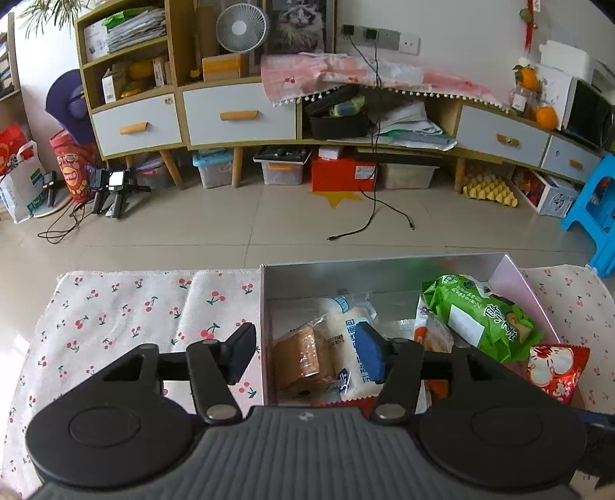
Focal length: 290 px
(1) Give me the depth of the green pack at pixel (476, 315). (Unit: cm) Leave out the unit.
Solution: 18
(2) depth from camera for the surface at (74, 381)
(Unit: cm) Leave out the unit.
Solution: 18
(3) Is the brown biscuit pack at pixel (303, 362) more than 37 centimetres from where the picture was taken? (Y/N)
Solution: N.
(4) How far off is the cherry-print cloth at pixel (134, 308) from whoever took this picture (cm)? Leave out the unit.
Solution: 24
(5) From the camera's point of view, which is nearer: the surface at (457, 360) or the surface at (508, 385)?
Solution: surface at (508, 385)
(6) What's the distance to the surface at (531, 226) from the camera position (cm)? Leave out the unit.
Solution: 91
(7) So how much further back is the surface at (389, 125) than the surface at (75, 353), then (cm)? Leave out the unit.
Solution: 63
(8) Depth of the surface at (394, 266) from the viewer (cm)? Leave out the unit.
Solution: 24
